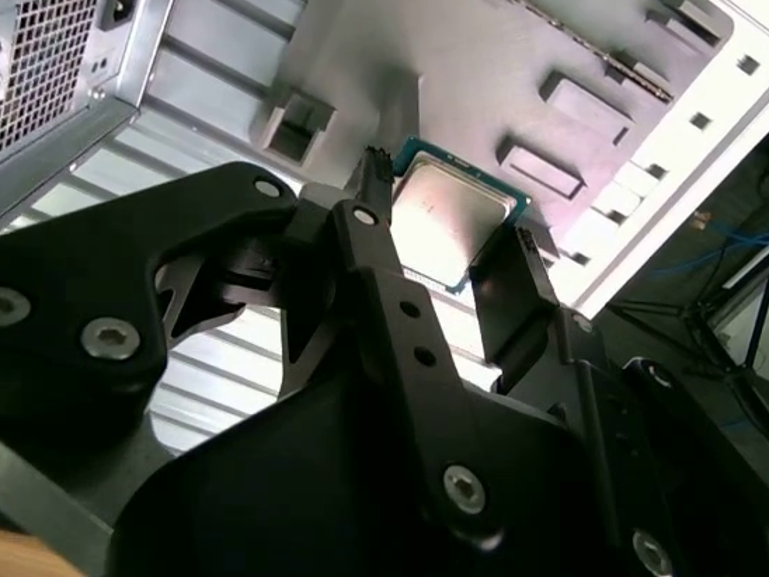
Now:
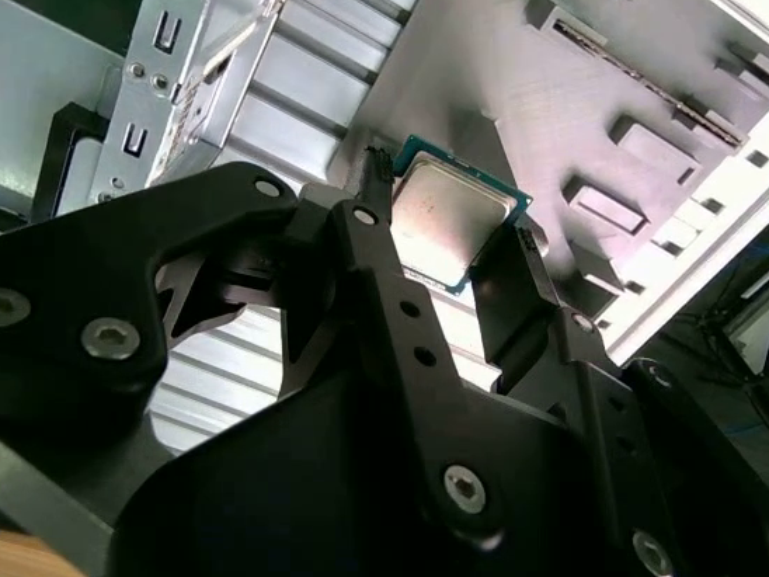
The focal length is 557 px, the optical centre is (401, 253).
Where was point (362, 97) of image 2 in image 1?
[281, 53]
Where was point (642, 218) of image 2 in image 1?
[578, 182]
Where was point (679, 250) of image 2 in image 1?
[623, 219]
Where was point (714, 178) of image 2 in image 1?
[654, 141]
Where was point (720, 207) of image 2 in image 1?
[663, 172]
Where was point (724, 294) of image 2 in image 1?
[708, 286]
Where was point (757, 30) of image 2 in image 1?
out of view
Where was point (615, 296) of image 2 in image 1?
[550, 263]
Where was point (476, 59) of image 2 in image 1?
[395, 11]
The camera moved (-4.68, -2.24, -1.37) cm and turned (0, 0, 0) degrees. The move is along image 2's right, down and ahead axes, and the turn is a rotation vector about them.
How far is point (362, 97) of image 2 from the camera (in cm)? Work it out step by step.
Same point in image 1: (281, 53)
Lens distortion: small
Corrected for the turn = (281, 53) rotated by (0, 0, 0) degrees = (281, 53)
Parallax in x = 281 − 362 = -81 px
Pixels from centre = 281 − 401 = -120 px
Depth = (focal length × move right − pixels from centre × move ahead) ÷ parallax = (557 × (-4.68) − (-120) × (-1.37)) ÷ (-81) = (-2606.76 − 164.4) ÷ (-81) = -2771.16 ÷ (-81) = 34.2 cm
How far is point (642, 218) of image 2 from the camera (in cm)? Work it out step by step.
Same point in image 1: (578, 182)
Lens distortion: small
Corrected for the turn = (578, 182) rotated by (0, 0, 0) degrees = (578, 182)
Parallax in x = 578 − 642 = -64 px
Pixels from centre = 578 − 401 = 177 px
Depth = (focal length × move right − pixels from centre × move ahead) ÷ parallax = (557 × (-4.68) − 177 × (-1.37)) ÷ (-64) = (-2606.76 − (-242.49)) ÷ (-64) = -2364.27 ÷ (-64) = 36.9 cm
